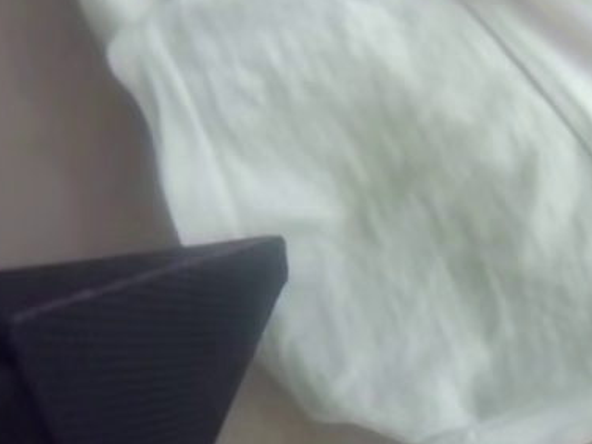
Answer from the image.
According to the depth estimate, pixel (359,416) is fifteen centimetres from the camera.
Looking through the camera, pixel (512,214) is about thirteen centimetres away.
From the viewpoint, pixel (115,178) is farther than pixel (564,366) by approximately eleven centimetres.
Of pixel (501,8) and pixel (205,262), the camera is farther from pixel (501,8).
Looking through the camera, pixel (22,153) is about twenty-seven centimetres away.
